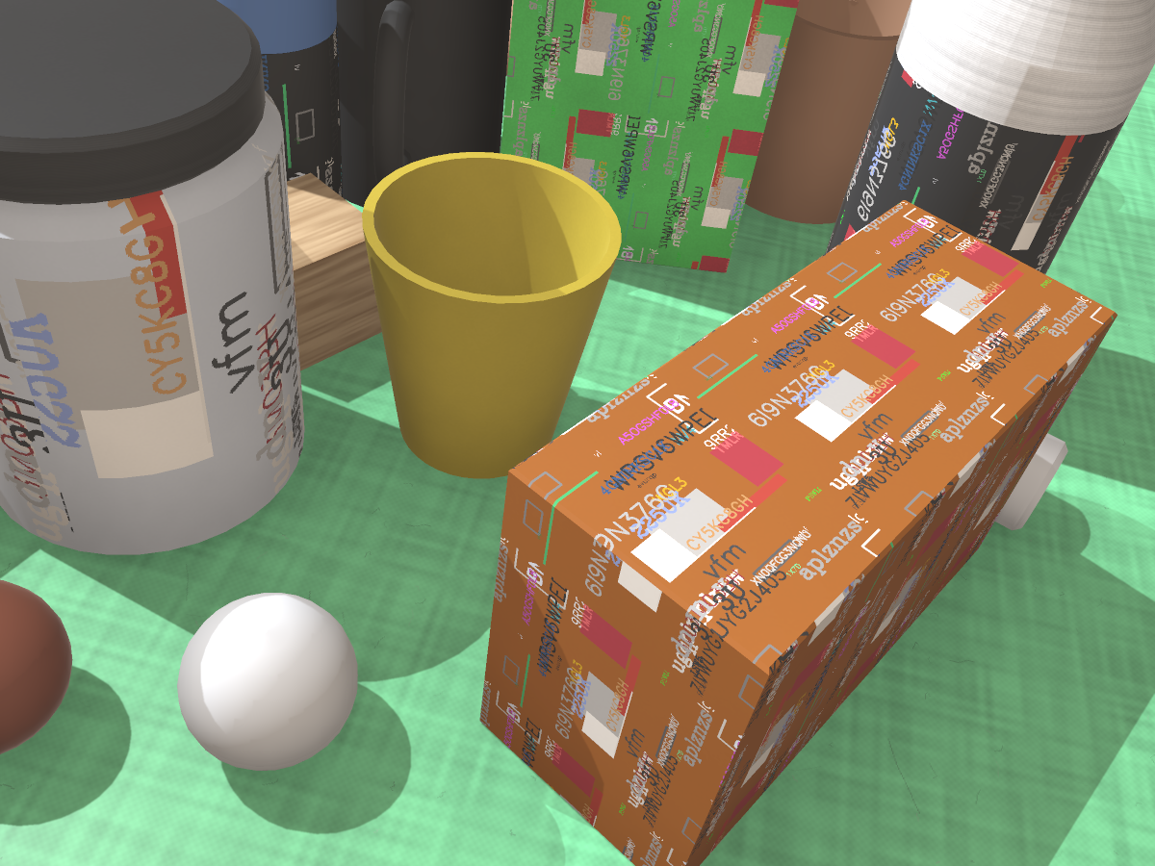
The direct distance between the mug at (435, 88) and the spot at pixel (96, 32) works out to 16 centimeters.
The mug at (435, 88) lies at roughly 39 centimeters from the camera.
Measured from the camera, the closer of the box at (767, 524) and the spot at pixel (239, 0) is the box at (767, 524).
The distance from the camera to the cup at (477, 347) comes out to 29 centimeters.
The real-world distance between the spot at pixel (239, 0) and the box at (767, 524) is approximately 23 centimeters.
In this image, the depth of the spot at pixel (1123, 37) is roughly 29 centimeters.
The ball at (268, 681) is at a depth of 24 centimeters.
